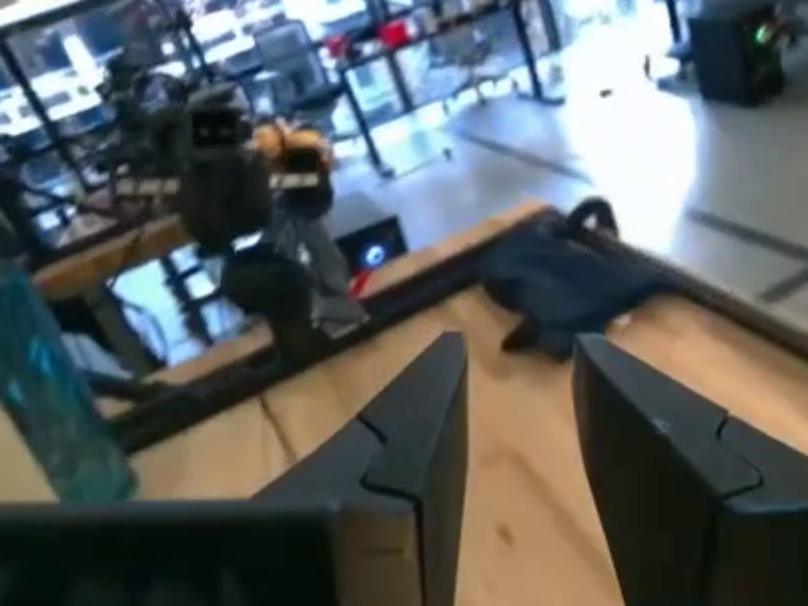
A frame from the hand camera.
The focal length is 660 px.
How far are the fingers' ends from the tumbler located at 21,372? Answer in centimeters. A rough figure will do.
36
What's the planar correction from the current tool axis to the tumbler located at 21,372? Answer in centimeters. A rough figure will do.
left: 26, down: 13
